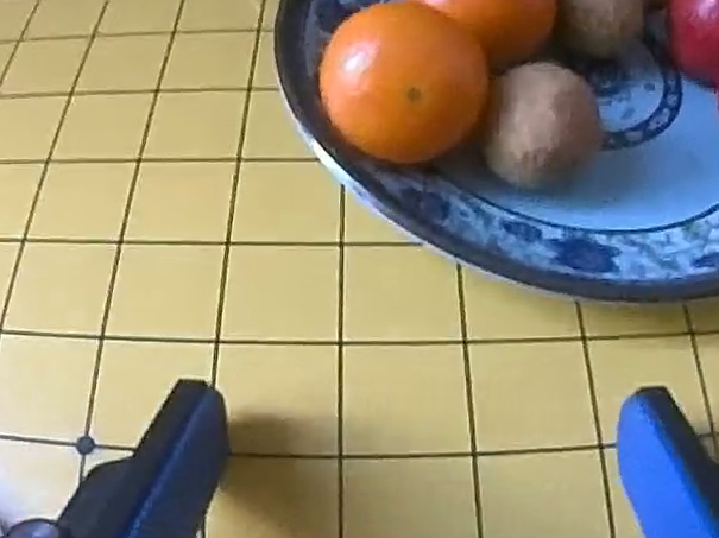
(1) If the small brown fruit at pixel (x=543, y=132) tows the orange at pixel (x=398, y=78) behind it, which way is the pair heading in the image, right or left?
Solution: Right.
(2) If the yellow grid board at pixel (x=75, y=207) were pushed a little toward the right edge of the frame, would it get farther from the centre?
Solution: No.
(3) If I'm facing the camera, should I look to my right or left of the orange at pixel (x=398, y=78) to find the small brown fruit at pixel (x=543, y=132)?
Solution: Left.
